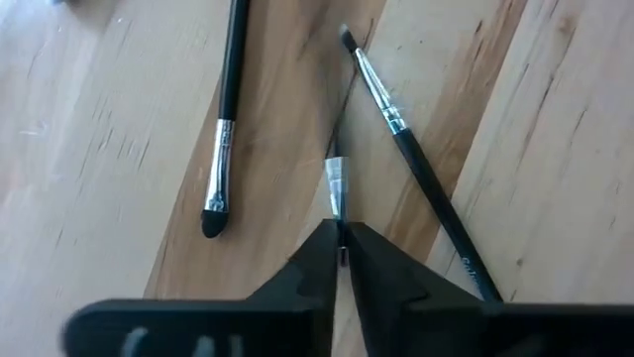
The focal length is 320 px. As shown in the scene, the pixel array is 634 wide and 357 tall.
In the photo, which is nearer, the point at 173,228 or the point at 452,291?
the point at 452,291

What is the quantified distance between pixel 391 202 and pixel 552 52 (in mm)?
61

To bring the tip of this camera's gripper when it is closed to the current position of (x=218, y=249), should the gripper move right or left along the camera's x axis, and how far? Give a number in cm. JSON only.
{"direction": "left", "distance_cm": 4.0}

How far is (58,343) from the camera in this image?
0.325 feet

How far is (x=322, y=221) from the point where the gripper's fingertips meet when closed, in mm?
18

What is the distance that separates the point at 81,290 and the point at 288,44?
0.318ft

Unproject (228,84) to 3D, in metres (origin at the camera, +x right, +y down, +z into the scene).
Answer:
(-0.025, -0.027, 0.089)

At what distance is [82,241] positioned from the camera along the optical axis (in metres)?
0.096

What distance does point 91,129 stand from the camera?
93 mm

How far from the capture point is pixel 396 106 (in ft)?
0.299

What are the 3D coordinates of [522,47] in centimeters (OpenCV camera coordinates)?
(5.7, -3.7, 8.9)

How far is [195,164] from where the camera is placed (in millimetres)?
94

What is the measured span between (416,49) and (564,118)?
4.7 centimetres

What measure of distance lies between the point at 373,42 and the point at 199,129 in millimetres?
56

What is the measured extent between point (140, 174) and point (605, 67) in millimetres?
137

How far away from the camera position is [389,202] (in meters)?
0.093

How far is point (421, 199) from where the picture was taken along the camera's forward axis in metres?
0.093

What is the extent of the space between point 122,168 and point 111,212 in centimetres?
1.4

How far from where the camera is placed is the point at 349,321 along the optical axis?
0.317 ft

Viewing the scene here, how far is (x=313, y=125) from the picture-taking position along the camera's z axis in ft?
0.302

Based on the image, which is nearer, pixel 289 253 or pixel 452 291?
pixel 452 291

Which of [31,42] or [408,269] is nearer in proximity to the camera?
[408,269]

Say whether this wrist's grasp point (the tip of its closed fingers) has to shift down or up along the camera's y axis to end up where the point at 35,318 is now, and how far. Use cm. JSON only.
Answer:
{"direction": "down", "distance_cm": 2.4}

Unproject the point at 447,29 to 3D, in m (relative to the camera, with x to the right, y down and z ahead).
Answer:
(0.036, -0.042, 0.089)

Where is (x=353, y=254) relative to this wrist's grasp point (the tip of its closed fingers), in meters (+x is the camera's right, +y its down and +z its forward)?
(0.000, 0.002, -0.018)
